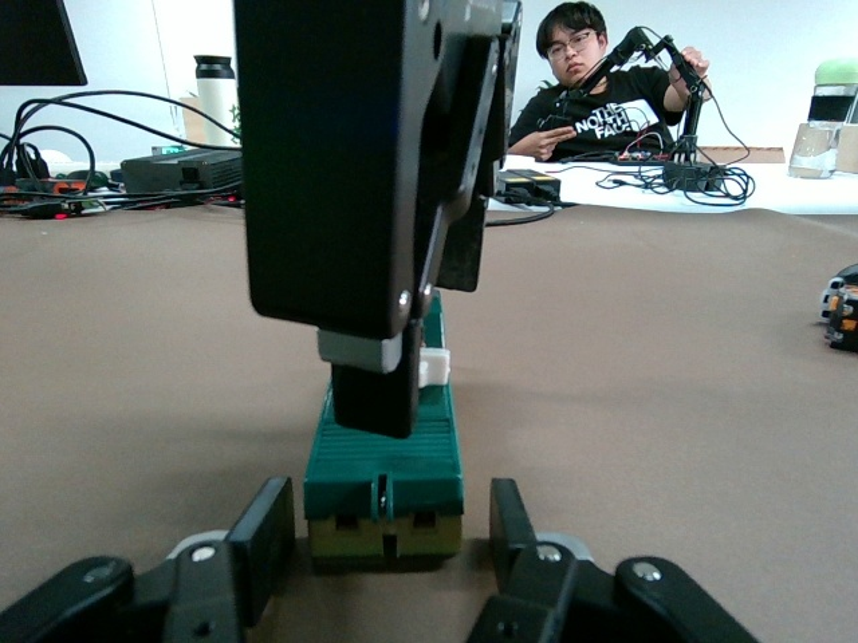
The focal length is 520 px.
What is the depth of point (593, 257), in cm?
45.5
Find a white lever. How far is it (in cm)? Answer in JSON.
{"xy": [432, 365], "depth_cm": 17.0}
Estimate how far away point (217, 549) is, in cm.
11.3
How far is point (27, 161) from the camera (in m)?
0.70
